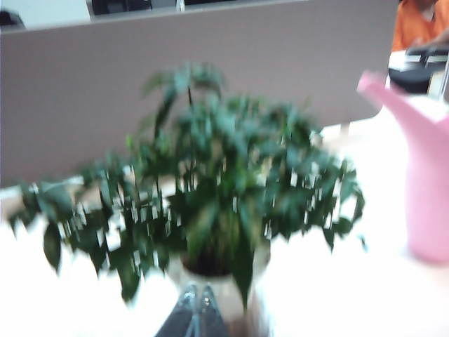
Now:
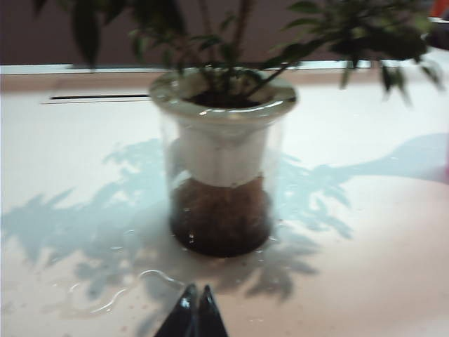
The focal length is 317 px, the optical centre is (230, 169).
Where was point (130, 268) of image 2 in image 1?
out of view
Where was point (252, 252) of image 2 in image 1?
out of view
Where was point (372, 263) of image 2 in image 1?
out of view
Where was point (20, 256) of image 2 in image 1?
out of view
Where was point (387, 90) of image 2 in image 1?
[331, 247]
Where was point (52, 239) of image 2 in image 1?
out of view
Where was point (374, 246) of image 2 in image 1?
out of view
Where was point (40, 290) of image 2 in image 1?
out of view
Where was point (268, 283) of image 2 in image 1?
out of view
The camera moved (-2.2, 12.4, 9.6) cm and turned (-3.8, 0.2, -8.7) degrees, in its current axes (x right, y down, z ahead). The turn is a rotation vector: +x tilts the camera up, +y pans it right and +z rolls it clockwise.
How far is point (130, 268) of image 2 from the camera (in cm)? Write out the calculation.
Match in image 1: out of view, so can't triangulate
Estimated depth ≈ 26.7 cm
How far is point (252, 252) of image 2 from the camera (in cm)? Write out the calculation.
Match in image 1: out of view, so can't triangulate
Estimated depth ≈ 28.6 cm
